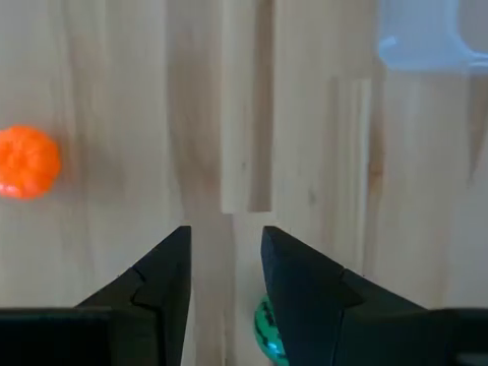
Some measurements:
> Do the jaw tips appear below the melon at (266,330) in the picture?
No.
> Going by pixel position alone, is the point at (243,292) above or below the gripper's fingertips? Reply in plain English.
The point at (243,292) appears below the gripper's fingertips in the picture.
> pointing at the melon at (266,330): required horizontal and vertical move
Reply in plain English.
4.0 centimetres right and 14.0 centimetres down should do it.
